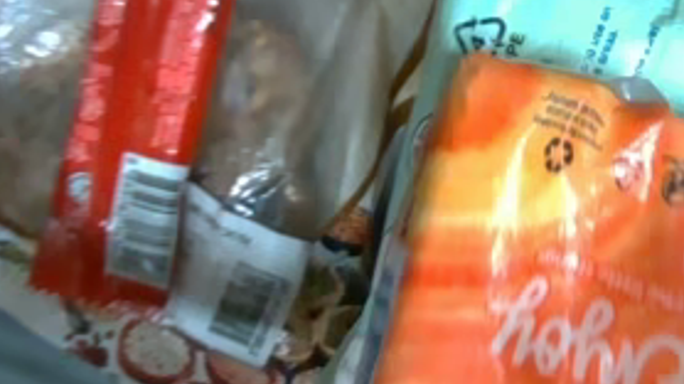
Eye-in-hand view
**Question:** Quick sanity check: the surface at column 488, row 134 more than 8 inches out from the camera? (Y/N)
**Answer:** N

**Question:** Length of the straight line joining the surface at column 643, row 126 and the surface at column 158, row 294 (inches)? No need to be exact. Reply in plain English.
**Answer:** 6 inches or so.

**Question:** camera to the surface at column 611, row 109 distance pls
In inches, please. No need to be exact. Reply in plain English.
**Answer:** 4 inches from the camera.

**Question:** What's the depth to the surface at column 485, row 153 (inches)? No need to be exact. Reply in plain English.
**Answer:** Somewhere near 4 inches.

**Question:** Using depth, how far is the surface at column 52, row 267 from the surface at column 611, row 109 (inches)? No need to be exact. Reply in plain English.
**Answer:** My estimate is 6 inches.

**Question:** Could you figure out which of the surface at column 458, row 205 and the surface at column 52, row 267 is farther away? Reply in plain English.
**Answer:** The farther one is the surface at column 52, row 267.

